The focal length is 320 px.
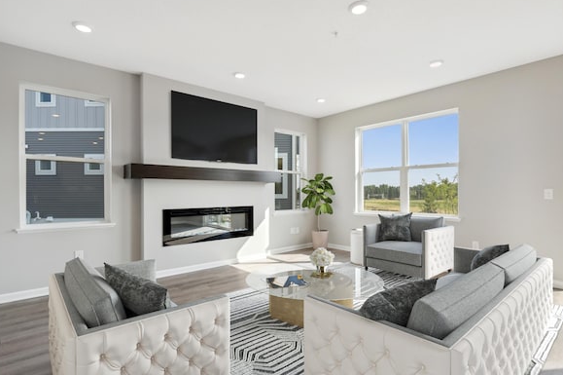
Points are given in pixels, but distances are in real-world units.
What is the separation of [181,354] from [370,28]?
3134mm

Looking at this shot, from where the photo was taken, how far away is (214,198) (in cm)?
499

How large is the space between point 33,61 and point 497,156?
584 cm

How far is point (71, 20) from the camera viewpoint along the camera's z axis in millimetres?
2982

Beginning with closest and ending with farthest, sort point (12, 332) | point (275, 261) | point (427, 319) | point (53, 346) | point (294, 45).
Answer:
1. point (427, 319)
2. point (53, 346)
3. point (12, 332)
4. point (294, 45)
5. point (275, 261)

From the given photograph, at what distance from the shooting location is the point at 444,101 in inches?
189

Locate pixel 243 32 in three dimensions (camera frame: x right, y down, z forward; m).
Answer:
(-0.38, -1.55, 3.21)

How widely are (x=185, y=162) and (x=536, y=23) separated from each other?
4335 millimetres

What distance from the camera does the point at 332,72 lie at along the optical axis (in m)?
4.26

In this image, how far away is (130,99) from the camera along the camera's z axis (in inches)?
170

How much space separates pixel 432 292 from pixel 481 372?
35 centimetres

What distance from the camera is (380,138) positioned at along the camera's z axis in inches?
230

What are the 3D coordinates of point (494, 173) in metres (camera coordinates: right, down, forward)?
(2.88, -0.18, 4.28)

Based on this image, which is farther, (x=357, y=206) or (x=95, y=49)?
(x=357, y=206)

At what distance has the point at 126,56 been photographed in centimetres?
375

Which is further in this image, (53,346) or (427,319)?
(53,346)

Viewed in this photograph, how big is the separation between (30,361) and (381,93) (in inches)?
207

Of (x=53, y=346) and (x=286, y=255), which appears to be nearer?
(x=53, y=346)

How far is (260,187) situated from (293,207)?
1.17m

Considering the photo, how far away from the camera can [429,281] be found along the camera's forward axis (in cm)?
157

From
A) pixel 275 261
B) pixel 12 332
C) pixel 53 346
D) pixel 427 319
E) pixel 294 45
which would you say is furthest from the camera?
pixel 275 261

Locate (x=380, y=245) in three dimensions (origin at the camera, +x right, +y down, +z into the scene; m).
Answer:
(1.36, 0.80, 4.33)

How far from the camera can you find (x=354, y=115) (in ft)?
20.1
